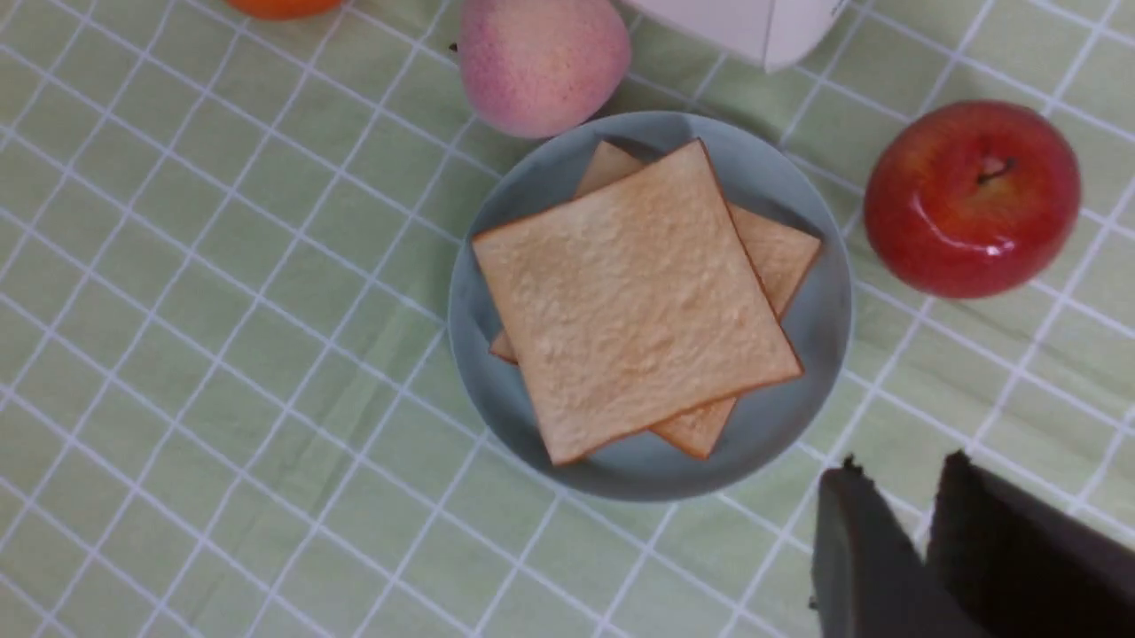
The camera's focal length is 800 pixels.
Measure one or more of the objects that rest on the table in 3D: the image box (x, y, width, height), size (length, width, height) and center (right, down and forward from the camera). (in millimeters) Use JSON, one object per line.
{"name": "red apple", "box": [864, 100, 217, 199], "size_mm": [73, 68, 73], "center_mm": [162, -43, 334]}

